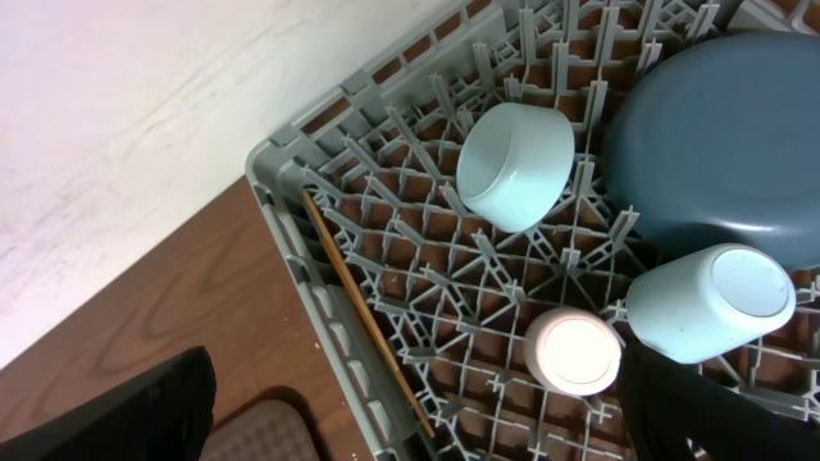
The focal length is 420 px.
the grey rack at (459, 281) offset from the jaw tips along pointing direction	0.29 meters
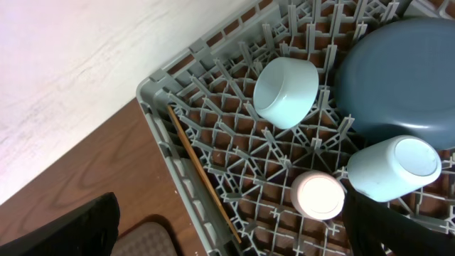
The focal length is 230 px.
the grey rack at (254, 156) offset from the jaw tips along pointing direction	0.29 meters
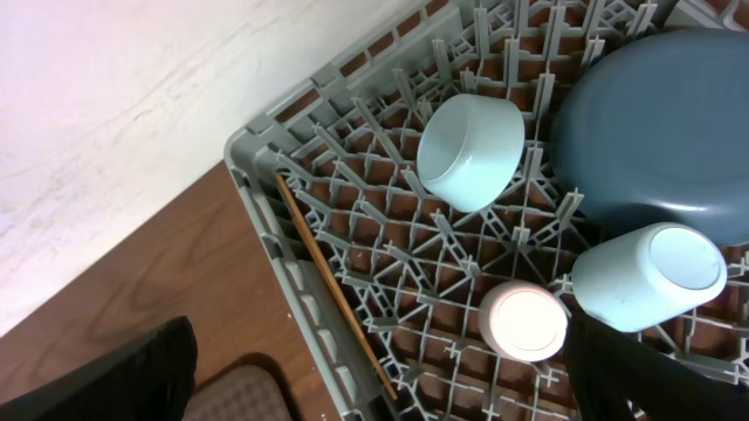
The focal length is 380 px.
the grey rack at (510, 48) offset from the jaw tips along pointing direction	0.34 meters
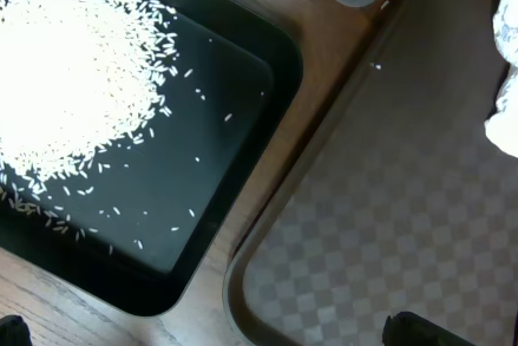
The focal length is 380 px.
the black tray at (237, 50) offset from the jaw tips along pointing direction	0.19 meters
